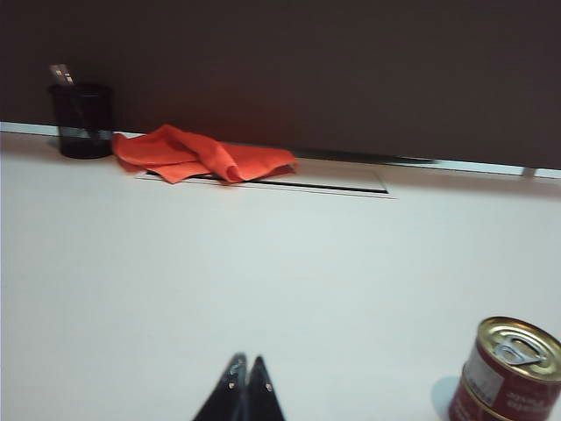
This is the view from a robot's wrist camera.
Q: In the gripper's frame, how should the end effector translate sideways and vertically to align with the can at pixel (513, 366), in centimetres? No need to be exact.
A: 14 centimetres right; 11 centimetres down
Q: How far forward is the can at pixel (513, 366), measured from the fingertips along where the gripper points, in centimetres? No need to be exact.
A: around 10 centimetres
